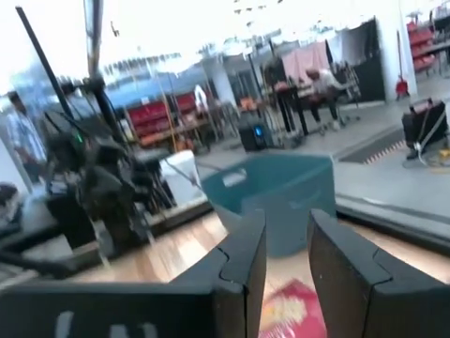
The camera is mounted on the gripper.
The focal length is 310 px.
The remaining forward travel before the fingers are even with the basket at (274, 203) is 32.5 cm.
